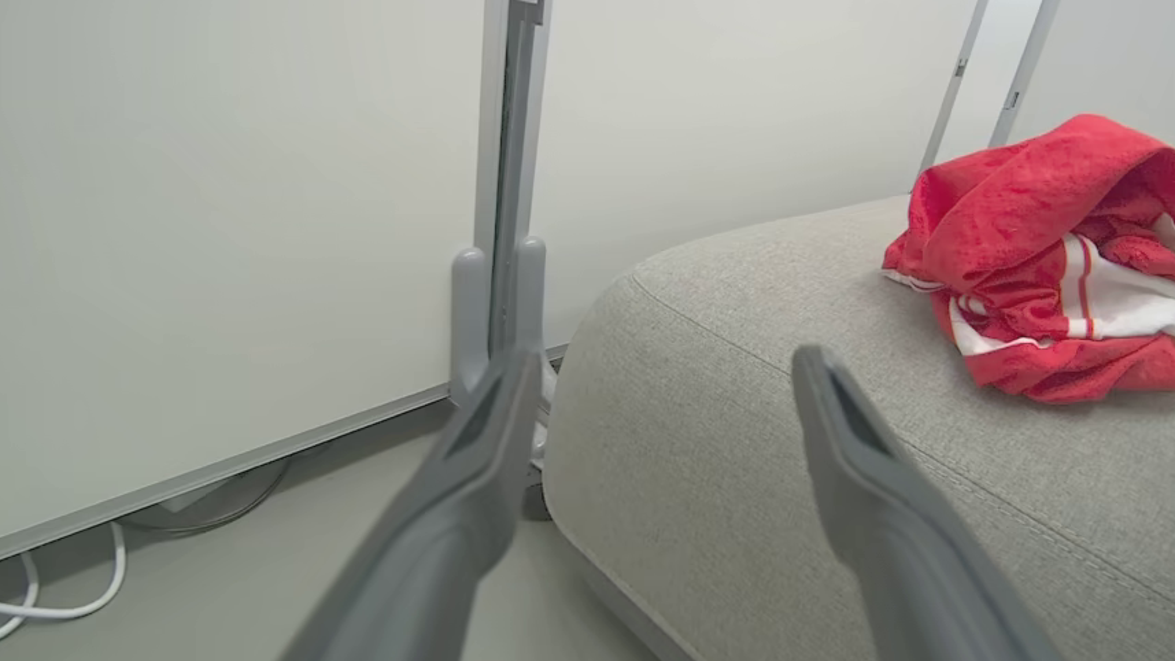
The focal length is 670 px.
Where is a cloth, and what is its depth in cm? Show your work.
Position in the image: (1068, 247)
Endpoints: (1025, 142), (1110, 389)
Apparent span = sqrt((1110 - 1025)^2 + (389 - 142)^2) = 261 px
Actual span: about 14.0 cm
Distance from the camera = focal length * actual span / apparent span = 670 * 14.0 / 261 = 35.9 cm
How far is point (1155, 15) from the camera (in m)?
1.12
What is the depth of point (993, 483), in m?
0.33
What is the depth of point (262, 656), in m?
0.53
